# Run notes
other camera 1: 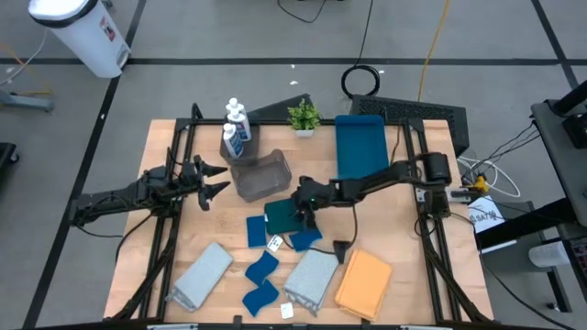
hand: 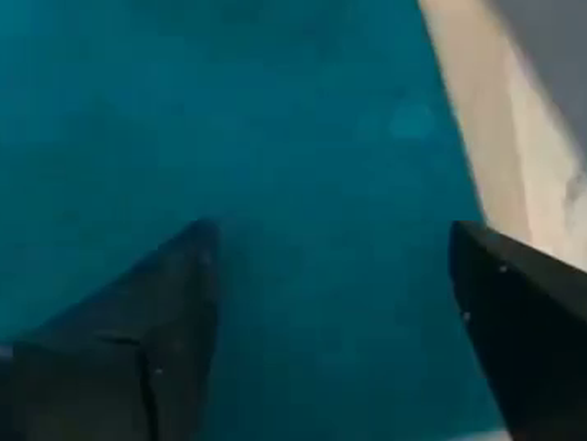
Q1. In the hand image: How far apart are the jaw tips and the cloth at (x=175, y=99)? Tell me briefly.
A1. 46 millimeters away.

